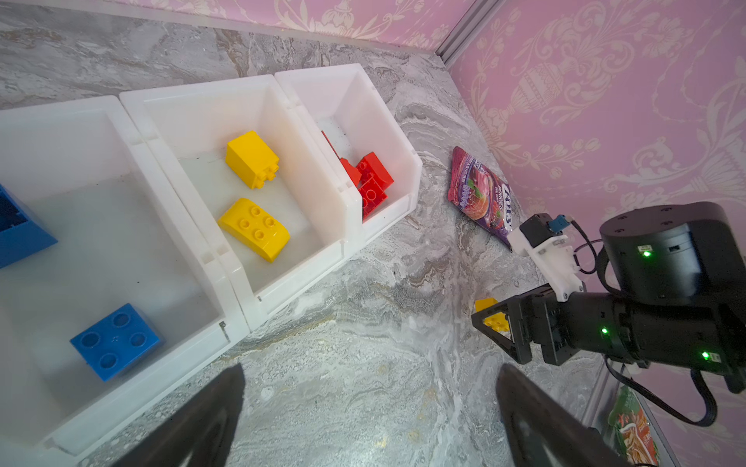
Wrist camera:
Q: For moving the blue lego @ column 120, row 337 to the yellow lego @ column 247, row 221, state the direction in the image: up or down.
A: Up
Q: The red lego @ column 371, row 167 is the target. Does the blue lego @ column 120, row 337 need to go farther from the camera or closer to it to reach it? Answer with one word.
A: Farther
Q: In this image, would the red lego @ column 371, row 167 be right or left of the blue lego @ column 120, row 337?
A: Right
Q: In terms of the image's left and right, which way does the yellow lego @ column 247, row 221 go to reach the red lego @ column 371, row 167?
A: Right
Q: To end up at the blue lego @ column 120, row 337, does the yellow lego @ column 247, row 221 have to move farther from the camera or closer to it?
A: Closer
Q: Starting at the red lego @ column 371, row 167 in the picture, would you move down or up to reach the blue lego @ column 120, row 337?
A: Down
